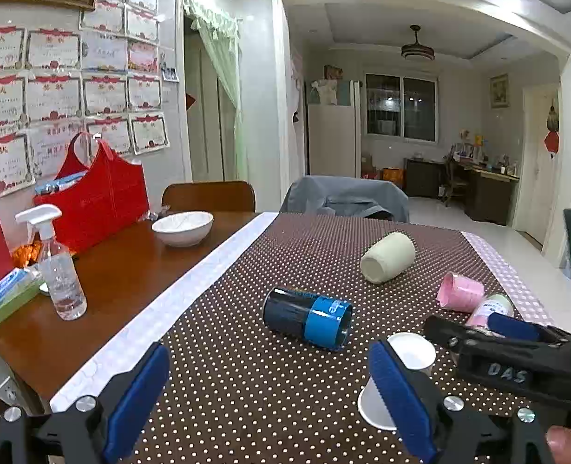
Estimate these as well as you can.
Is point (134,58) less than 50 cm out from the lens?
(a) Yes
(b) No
(b)
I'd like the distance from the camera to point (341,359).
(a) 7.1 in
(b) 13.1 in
(b)
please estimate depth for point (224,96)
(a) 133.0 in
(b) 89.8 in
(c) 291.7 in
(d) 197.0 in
(b)
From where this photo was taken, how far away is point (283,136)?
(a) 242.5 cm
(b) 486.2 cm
(a)
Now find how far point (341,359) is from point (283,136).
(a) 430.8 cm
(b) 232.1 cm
(b)
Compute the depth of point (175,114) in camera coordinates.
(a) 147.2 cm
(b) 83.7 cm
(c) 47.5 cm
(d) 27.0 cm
(a)
